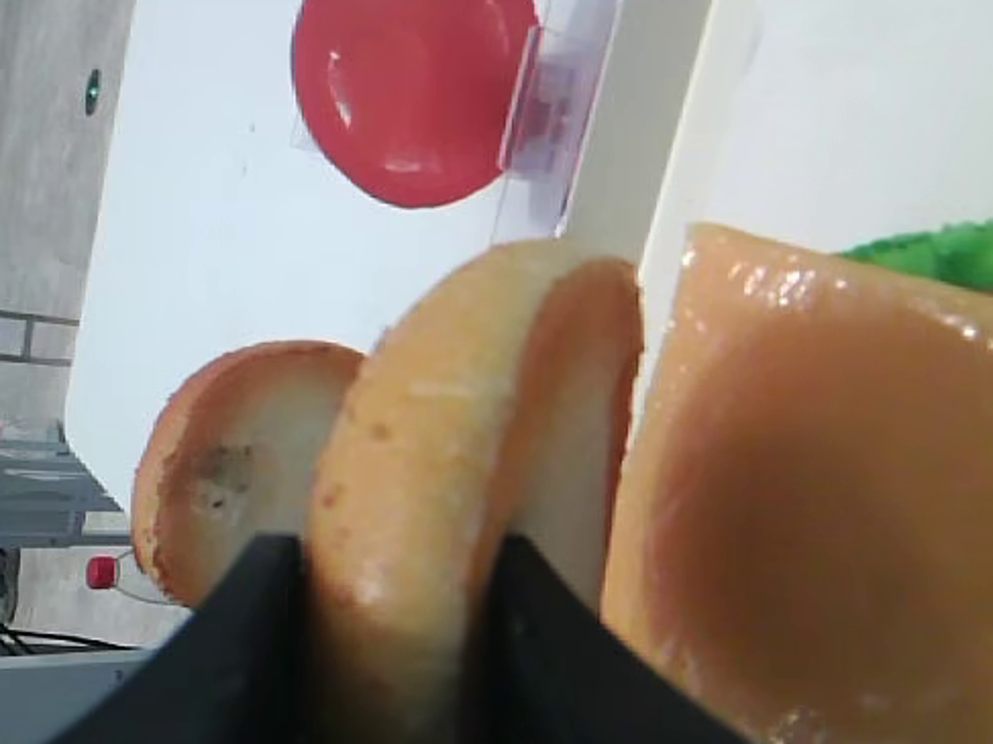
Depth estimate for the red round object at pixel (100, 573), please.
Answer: 0.988 meters.
